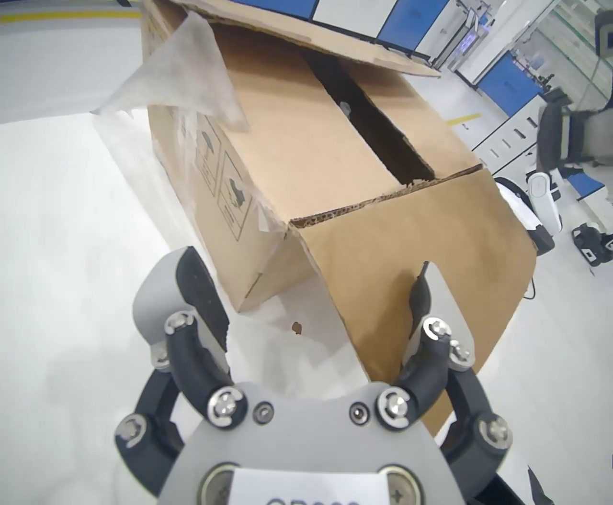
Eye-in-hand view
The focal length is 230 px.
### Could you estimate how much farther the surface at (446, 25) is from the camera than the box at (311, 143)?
355.3cm.

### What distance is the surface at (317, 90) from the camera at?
17.7cm.

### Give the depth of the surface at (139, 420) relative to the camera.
6.5cm.

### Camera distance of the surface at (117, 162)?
25.1cm.

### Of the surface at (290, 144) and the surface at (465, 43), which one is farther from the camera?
The surface at (465, 43).

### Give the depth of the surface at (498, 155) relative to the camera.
239.1cm.

